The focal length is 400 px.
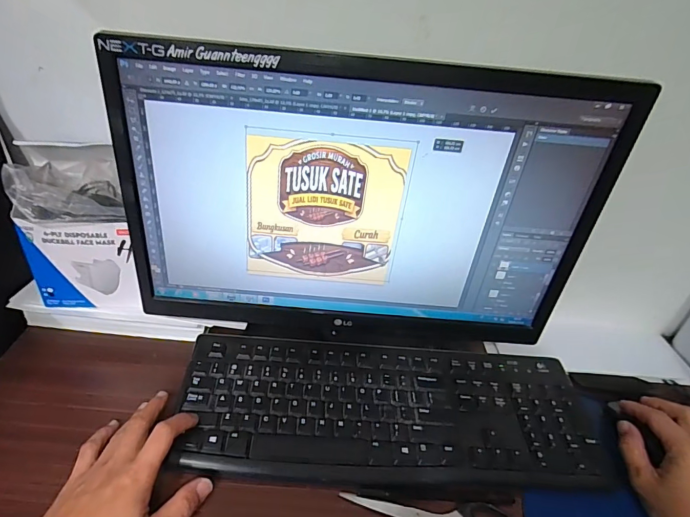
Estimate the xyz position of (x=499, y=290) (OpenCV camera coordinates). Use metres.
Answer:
(0.159, 0.033, 0.425)

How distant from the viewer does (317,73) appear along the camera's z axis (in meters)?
0.311

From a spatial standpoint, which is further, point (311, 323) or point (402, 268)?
point (311, 323)

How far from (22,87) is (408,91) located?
1.350 ft

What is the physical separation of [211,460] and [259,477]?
4.8 cm

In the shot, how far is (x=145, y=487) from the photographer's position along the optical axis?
313mm

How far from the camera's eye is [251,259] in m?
0.396

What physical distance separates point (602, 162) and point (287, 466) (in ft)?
1.291

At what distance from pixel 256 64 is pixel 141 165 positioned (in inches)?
5.44

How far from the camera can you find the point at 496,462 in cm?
40.3

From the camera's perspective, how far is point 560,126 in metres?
0.341

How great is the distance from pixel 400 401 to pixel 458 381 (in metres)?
0.076

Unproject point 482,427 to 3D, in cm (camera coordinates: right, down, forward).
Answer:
(14.2, 17.6, 42.6)

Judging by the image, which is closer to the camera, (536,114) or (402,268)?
(536,114)

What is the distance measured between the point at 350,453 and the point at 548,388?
0.800 feet

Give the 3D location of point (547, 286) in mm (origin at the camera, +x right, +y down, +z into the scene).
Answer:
(206, 29, 425)

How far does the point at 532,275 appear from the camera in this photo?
41.8cm

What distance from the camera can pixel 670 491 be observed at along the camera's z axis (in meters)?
0.379

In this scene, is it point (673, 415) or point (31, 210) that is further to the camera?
point (673, 415)

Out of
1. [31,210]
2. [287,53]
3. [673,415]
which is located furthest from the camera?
[673,415]

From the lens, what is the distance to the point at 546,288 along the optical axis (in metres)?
0.427

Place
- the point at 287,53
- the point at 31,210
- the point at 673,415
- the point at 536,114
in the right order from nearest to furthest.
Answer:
the point at 287,53 → the point at 536,114 → the point at 31,210 → the point at 673,415

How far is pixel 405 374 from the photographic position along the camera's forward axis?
1.509 feet
